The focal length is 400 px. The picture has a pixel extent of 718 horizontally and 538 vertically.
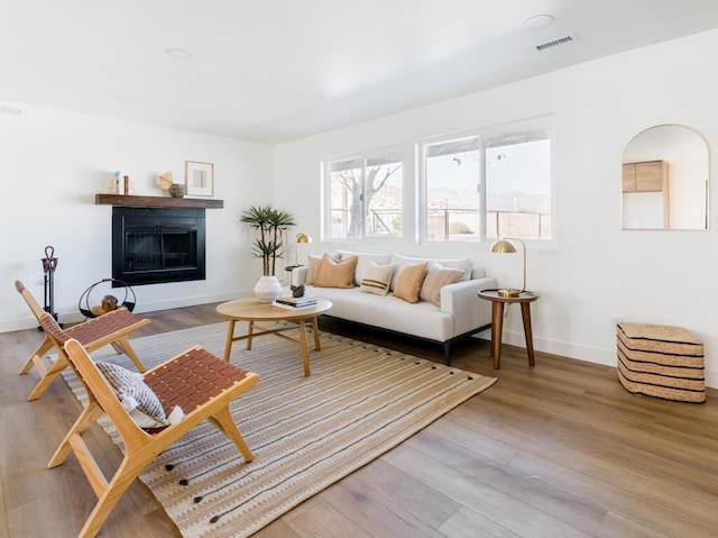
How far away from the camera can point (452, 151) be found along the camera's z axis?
443 centimetres

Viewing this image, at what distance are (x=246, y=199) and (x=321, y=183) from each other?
137 centimetres

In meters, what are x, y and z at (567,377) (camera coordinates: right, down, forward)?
(1.59, 0.83, 3.06)

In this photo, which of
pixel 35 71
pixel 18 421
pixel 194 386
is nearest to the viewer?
pixel 194 386

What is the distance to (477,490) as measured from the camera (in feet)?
5.81

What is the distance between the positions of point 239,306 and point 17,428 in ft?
5.19

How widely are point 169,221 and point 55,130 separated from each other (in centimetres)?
160

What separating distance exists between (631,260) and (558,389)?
4.10ft

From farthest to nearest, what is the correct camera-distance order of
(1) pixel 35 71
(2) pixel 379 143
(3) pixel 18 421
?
(2) pixel 379 143 > (1) pixel 35 71 > (3) pixel 18 421

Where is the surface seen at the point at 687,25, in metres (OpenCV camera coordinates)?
(2.23, -1.66, 2.72)

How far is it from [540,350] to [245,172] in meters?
4.98

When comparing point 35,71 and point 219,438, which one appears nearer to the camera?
point 219,438

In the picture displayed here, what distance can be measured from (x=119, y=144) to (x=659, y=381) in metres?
6.12

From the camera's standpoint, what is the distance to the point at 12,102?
14.4 feet

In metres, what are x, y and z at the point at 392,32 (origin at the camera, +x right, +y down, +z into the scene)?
(0.23, -1.66, 2.80)

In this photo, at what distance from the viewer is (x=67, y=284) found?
4863 mm

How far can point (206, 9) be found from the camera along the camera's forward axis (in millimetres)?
2529

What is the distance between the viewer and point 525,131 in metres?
3.83

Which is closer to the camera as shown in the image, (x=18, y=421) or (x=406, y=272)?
(x=18, y=421)

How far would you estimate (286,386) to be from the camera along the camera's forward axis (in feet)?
9.52

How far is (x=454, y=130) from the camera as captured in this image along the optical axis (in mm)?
4285

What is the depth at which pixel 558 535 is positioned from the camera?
150cm
